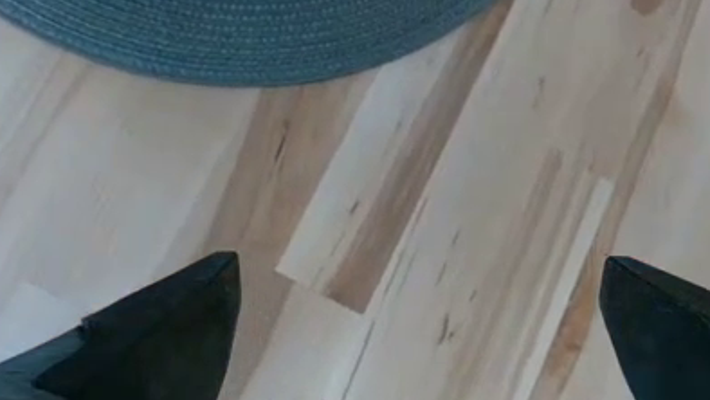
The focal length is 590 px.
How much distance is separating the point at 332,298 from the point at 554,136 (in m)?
0.134

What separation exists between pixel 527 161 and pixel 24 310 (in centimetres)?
22.8

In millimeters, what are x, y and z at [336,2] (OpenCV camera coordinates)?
(-9, -92, 271)

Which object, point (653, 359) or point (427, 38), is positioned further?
point (427, 38)

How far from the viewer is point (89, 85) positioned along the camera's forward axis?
0.820 feet

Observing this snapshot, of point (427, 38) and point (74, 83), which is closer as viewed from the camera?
point (74, 83)

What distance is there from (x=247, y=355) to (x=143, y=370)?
0.186m

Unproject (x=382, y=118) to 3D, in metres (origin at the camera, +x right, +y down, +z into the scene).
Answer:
(0.013, -0.038, 0.271)

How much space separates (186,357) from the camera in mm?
84

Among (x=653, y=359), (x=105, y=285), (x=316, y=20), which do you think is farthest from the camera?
(x=316, y=20)

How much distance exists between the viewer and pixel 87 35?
9.89 inches

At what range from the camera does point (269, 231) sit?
0.257 meters

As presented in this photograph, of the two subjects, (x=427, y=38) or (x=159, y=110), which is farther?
(x=427, y=38)

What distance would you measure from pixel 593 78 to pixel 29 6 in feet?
0.865

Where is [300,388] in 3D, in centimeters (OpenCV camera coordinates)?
(-2.3, 8.0, 25.3)

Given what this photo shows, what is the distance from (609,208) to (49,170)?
0.257 m

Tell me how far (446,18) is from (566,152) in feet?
0.291

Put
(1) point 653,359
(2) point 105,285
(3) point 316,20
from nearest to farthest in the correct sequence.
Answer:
1. (1) point 653,359
2. (2) point 105,285
3. (3) point 316,20

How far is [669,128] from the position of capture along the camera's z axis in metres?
0.296

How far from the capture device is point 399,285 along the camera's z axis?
265 mm

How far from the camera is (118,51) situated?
253 millimetres

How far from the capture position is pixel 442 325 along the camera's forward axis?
10.49 inches

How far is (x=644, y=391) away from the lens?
0.093 m
